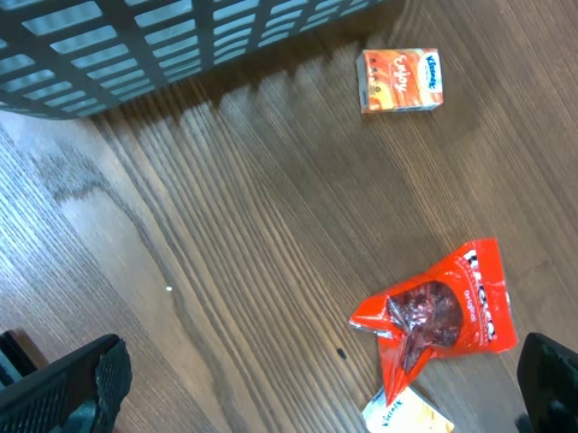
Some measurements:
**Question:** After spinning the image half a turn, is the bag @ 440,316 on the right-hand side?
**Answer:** no

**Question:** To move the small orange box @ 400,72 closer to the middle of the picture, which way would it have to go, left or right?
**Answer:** left

